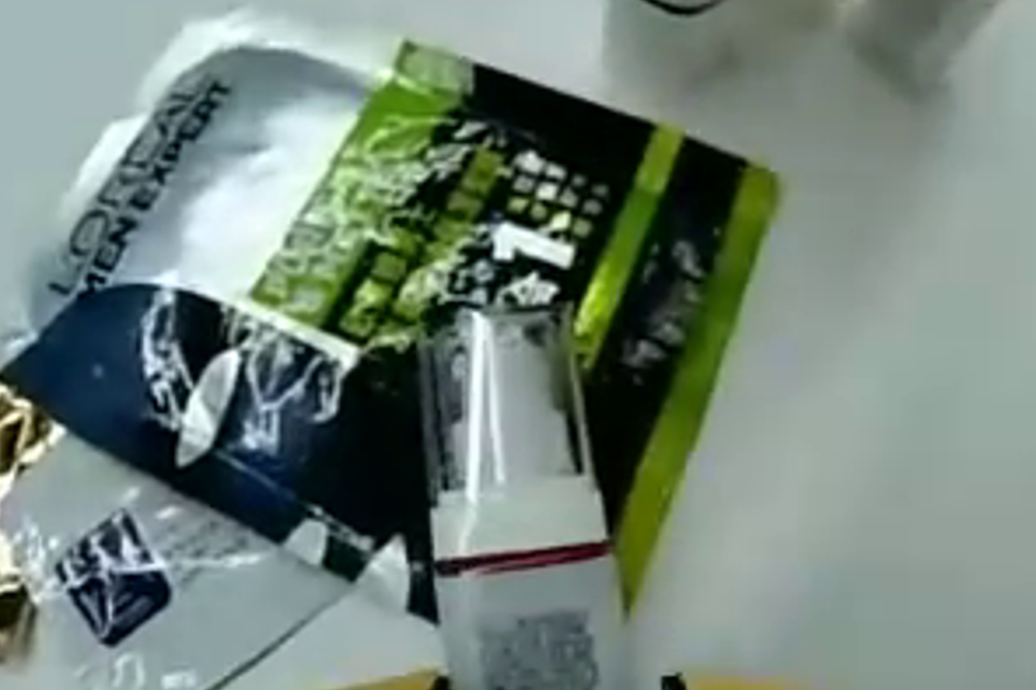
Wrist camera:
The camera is 14 cm above the table.
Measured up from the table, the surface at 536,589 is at 3 cm.
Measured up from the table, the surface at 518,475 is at 3 cm.
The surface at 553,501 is 3 cm above the table.
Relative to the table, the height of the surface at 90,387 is 0 cm.
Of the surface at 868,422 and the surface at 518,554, the surface at 518,554 is higher.
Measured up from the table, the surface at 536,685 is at 3 cm.
